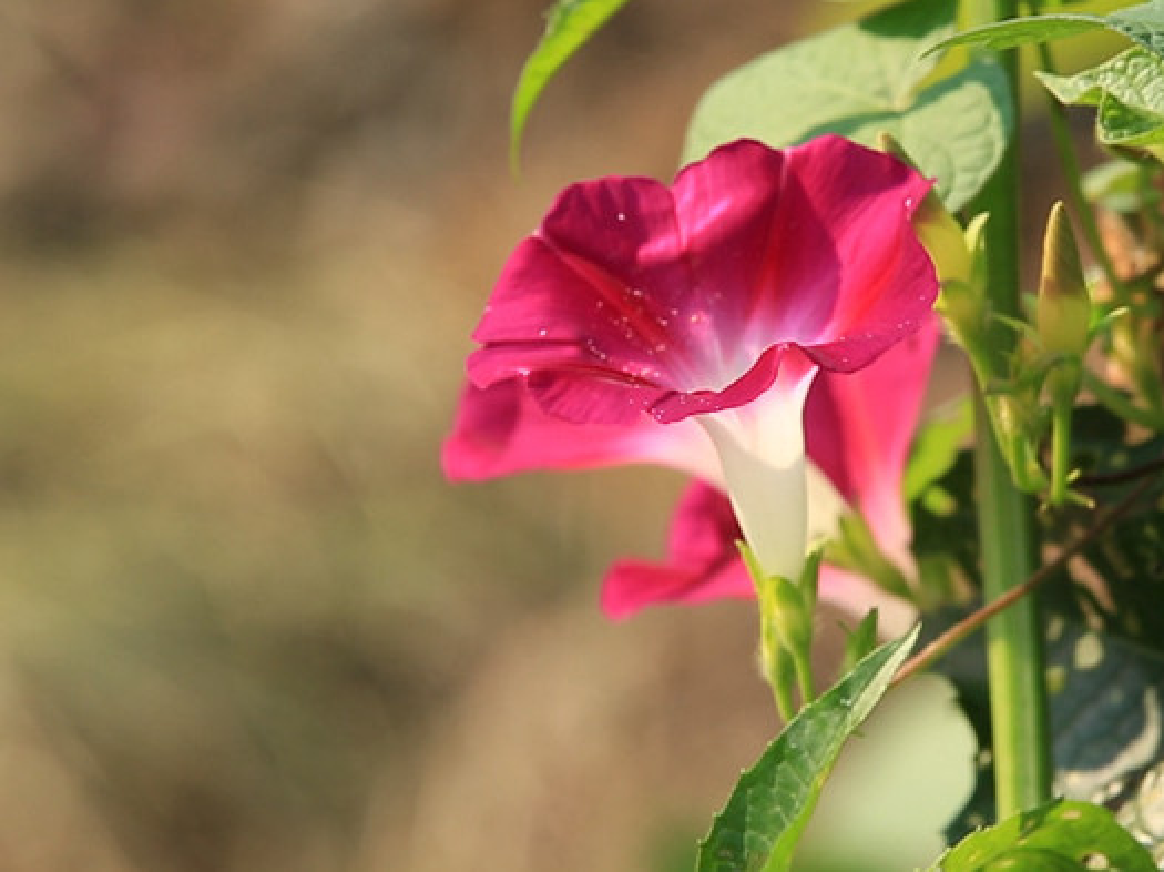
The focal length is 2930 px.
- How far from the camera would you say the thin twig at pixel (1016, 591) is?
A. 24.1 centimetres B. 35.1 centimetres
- B. 35.1 centimetres
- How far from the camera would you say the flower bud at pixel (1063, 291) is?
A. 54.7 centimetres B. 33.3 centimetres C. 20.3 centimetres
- B. 33.3 centimetres
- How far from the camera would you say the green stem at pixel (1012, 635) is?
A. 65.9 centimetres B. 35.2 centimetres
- B. 35.2 centimetres
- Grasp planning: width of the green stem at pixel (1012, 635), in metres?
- 0.006 metres
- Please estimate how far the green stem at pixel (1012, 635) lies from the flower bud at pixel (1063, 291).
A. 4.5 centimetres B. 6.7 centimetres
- A. 4.5 centimetres
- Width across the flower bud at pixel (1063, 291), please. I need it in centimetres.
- 0.6 centimetres
